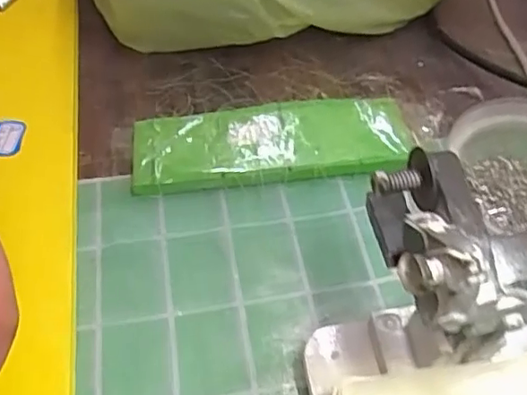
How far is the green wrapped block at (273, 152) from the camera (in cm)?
37.7
